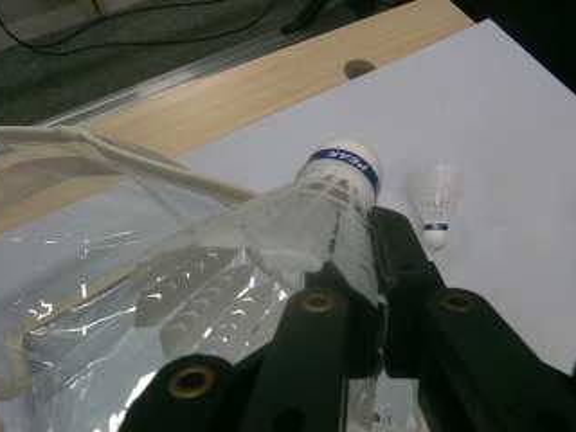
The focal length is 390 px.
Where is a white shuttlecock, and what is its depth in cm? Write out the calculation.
Position in the image: (434, 182)
Edges: (434, 166), (434, 247)
Size in the image = 247 − 166 = 81 px
Actual size ≈ 8.2 cm
Depth = focal length × actual size / size in the image = 390 × 8.2 / 81 = 39.5 cm
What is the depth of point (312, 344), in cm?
6.1
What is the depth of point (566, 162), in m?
0.50
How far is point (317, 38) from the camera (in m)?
0.55
